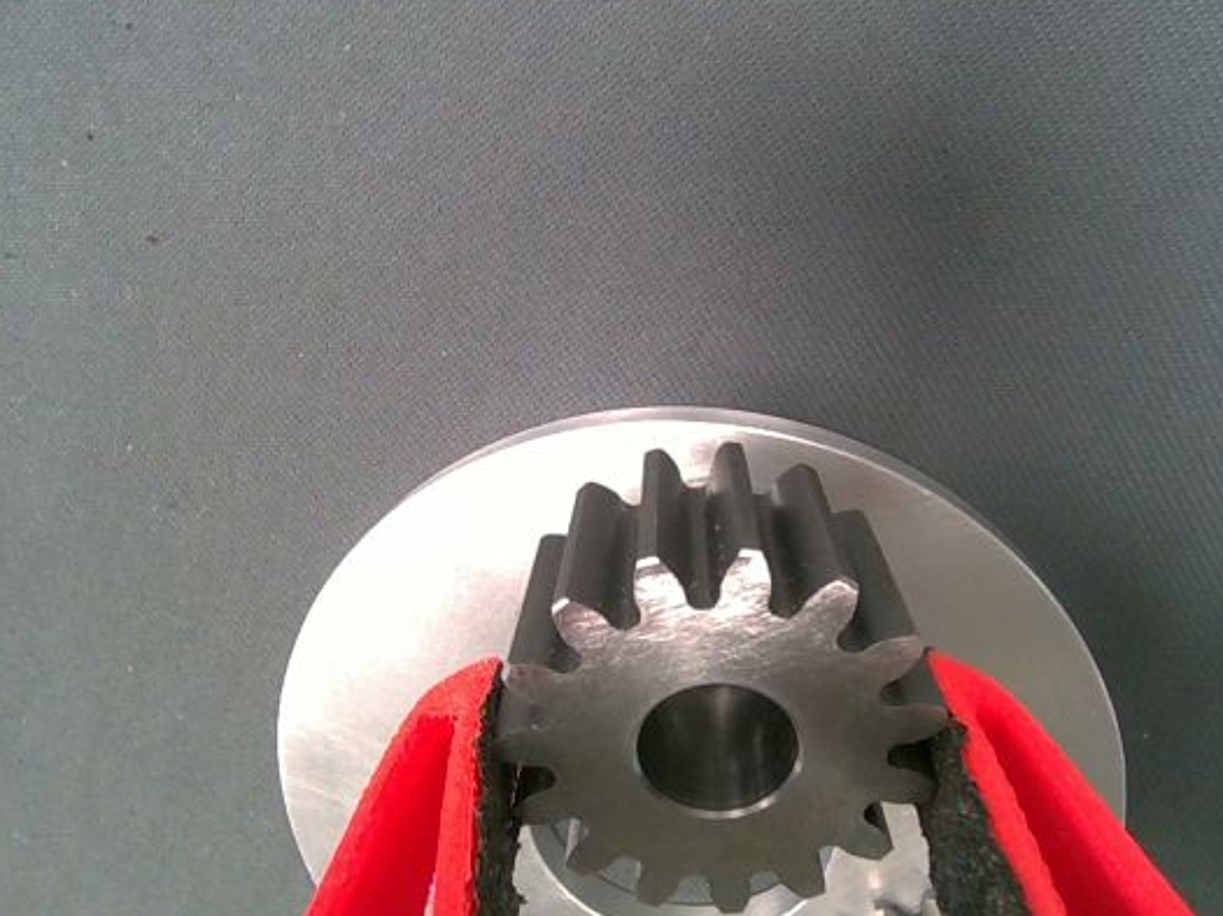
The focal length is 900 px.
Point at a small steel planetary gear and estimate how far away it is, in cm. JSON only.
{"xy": [765, 593], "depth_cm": 7.5}
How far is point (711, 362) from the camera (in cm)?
12.5
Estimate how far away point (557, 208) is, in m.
0.121
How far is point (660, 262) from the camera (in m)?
0.122
